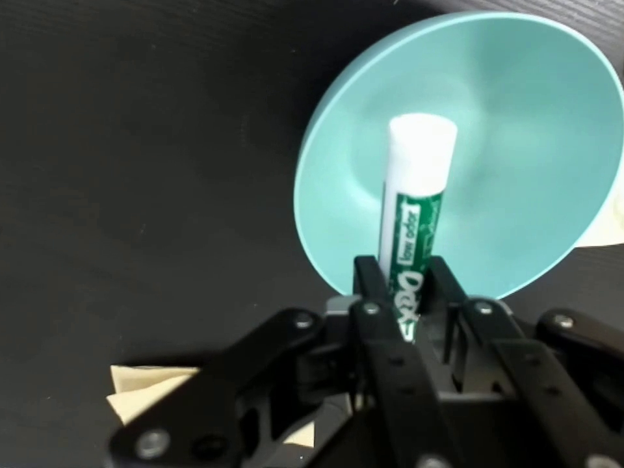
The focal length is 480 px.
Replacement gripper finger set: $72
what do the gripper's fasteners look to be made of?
metal
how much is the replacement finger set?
$72
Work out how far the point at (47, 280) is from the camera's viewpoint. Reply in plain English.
The point at (47, 280) sits about 12.2 in away.
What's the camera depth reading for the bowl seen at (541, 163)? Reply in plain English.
I'd estimate 11.1 in.
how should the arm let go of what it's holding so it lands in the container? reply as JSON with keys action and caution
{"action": "lower it into the bowl, then open the jaws slowly", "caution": "avoid hitting the rim"}
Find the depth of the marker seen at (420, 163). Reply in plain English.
The camera is 5.2 in from the marker seen at (420, 163).
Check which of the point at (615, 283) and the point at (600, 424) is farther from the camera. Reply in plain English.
The point at (615, 283) is farther.
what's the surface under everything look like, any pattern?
dark with faint wood-like grain
